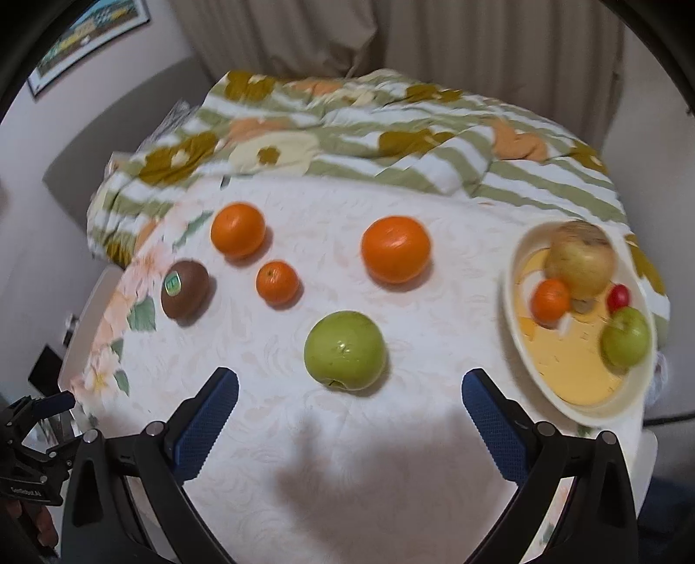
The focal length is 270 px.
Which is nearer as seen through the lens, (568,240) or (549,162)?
(568,240)

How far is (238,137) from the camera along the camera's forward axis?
2.338 feet

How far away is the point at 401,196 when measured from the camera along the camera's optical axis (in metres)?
0.28

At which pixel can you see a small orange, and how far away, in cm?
(551, 300), 16.5 cm

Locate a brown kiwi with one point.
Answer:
[185,290]

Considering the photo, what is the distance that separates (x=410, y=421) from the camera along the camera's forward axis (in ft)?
0.57

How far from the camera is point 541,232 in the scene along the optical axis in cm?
20.2

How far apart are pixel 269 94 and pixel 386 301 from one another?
38.28 inches

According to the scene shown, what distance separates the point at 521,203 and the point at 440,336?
0.48m

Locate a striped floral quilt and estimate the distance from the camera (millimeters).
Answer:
(390, 143), 587 millimeters

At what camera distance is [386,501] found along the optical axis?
0.15 m

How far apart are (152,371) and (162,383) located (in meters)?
0.02

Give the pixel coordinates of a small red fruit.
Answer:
(618,296)

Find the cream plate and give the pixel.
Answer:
(577, 404)

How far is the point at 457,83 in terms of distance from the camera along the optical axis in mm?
866

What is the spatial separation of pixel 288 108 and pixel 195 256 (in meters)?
0.78

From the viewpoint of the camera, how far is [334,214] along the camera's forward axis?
10.84 inches

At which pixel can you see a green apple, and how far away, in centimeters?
[345,349], 15.8 centimeters

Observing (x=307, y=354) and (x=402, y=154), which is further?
(x=402, y=154)

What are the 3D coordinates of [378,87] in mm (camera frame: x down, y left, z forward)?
(-813, -120, 795)

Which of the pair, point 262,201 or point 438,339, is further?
point 262,201

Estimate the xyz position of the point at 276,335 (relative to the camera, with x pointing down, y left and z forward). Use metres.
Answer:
(0.033, 0.061, 0.219)

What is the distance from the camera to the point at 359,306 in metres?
0.22
